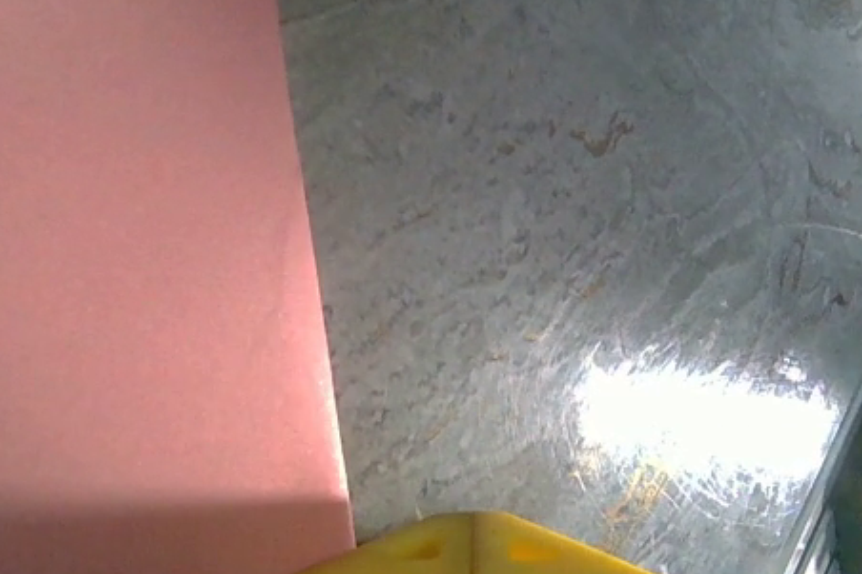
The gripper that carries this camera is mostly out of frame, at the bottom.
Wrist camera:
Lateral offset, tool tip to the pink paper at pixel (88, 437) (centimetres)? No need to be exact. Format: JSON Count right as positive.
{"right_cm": -3}
